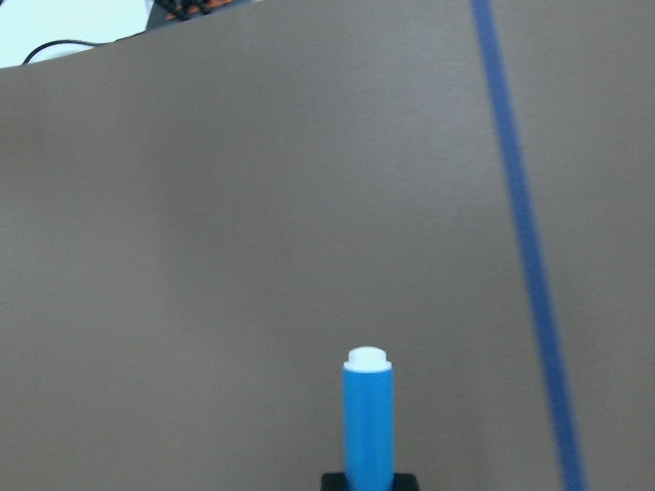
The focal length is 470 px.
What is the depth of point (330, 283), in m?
0.27
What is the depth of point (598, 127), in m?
0.26
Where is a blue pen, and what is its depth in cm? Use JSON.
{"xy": [366, 368], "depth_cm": 13.9}
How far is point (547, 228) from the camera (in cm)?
25.3
